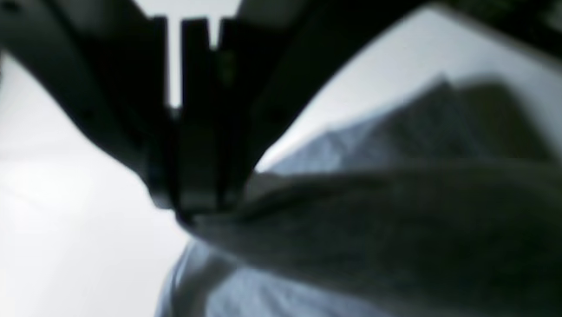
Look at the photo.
Input: If I'm looking through this camera, how far away is pixel [208, 315]?
Output: The camera is 27.9 centimetres from pixel [208, 315].
Input: If I'm looking through this camera, how far away is pixel [120, 288]?
Output: The camera is 39.6 centimetres from pixel [120, 288].
Input: If I'm looking through this camera, how far away is pixel [221, 298]?
Output: The camera is 27.4 centimetres from pixel [221, 298].
Input: If I'm looking through this camera, how far away is pixel [271, 295]?
Output: The camera is 24.7 centimetres from pixel [271, 295].
Input: If I'm looking through this camera, how far away is pixel [40, 114]?
Output: The camera is 63.0 centimetres from pixel [40, 114].
Input: If I'm looking through this camera, how far away is pixel [430, 31]?
Output: The camera is 22.4 centimetres from pixel [430, 31].
Input: What's the camera depth reading for pixel [393, 94]?
Output: Approximately 23.1 centimetres.
Input: What's the spatial distance between pixel [221, 298] and pixel [393, 94]?
Output: ~14.7 centimetres
